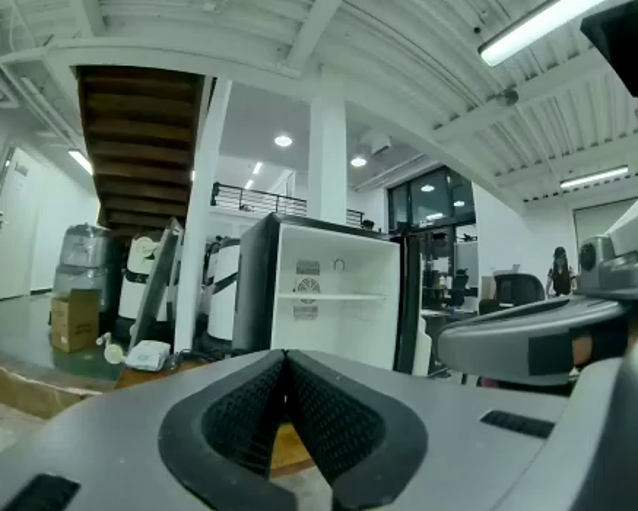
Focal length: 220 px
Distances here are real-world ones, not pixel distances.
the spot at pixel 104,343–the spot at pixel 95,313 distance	1.0 ft
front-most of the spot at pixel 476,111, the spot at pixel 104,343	the spot at pixel 104,343
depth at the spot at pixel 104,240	5.7 ft
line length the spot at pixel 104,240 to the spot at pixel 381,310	8.9 ft
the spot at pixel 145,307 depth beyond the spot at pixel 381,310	1.5 ft
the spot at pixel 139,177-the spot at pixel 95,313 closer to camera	the spot at pixel 95,313
